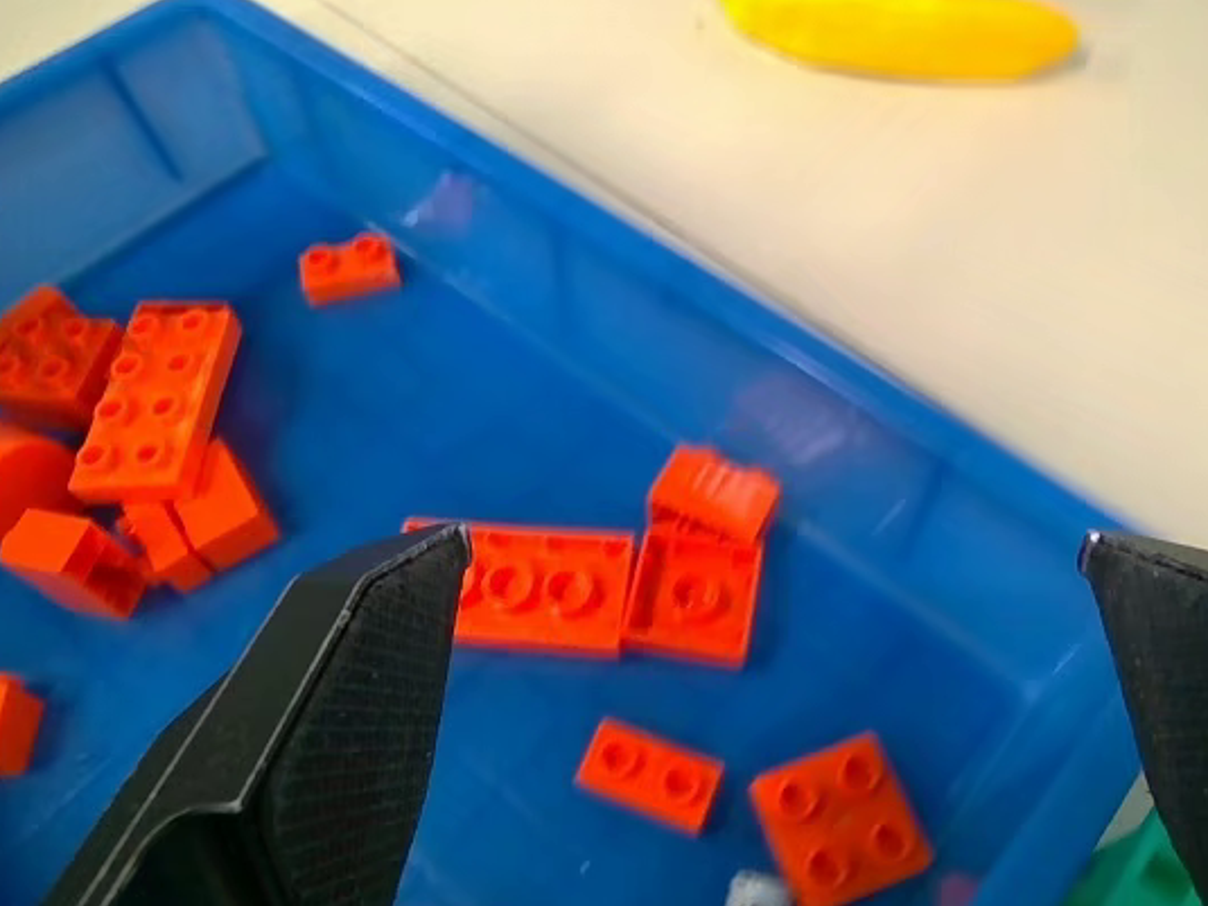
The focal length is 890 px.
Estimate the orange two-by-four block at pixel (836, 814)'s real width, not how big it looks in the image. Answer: 3.0 cm, roughly.
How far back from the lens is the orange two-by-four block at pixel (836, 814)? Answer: About 18.5 cm.
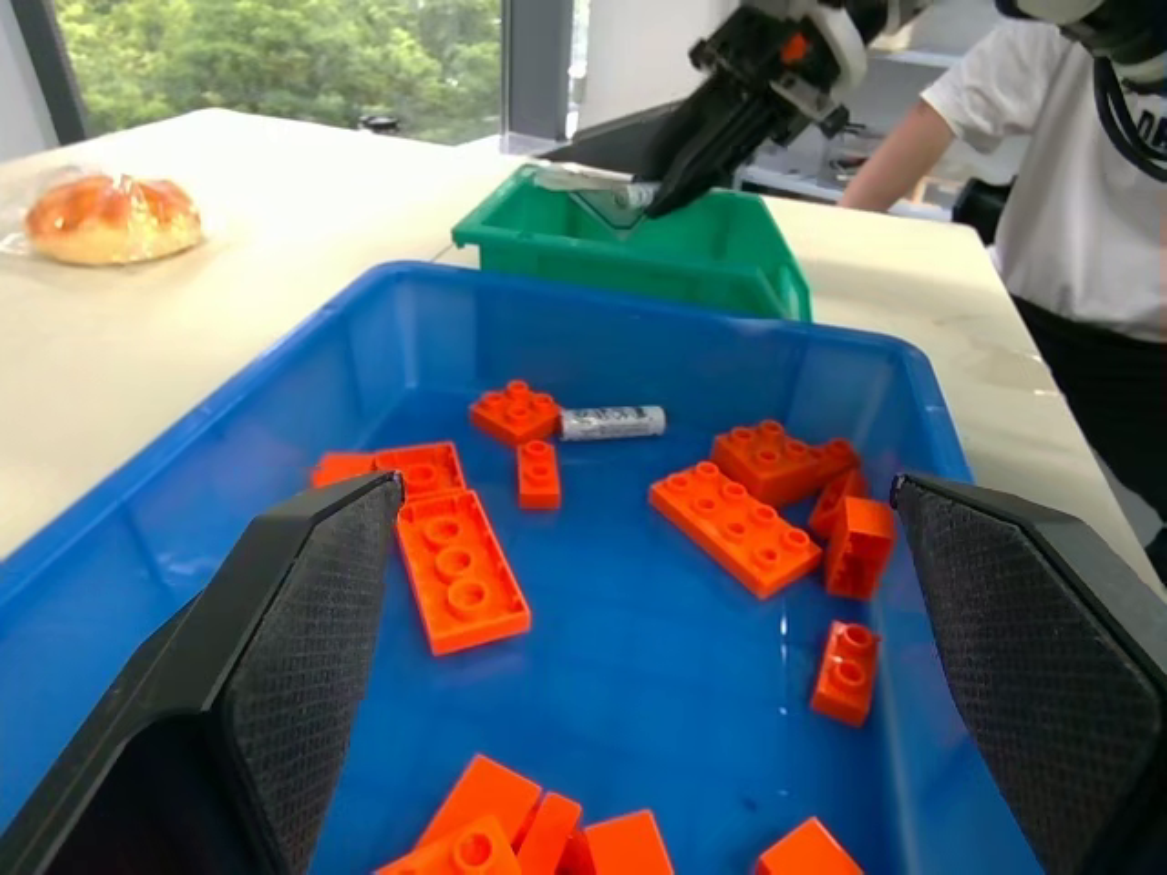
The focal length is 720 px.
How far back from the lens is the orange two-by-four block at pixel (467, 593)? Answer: About 21.8 cm.
